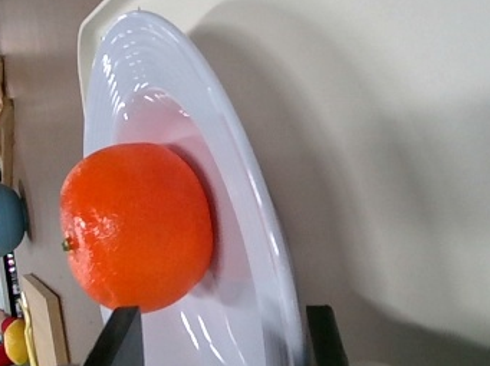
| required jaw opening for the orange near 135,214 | 6.1 cm |
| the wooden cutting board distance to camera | 77.2 cm |
